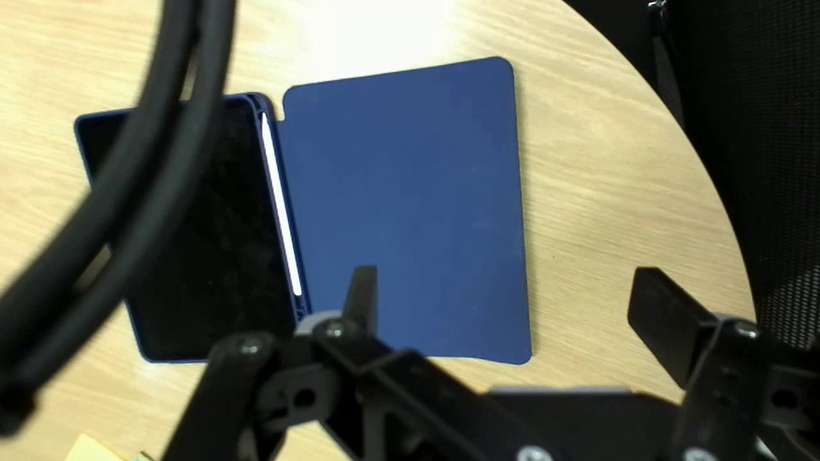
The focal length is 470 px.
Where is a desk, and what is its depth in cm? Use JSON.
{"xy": [596, 191], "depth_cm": 38.0}
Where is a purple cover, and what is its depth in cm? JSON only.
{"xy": [404, 210], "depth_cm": 39.6}
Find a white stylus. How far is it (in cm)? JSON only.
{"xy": [280, 204], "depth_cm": 40.3}
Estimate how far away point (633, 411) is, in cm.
9.1
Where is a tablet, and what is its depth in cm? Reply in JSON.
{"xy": [217, 256], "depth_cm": 44.7}
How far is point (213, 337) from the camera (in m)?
0.47
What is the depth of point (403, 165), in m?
0.39
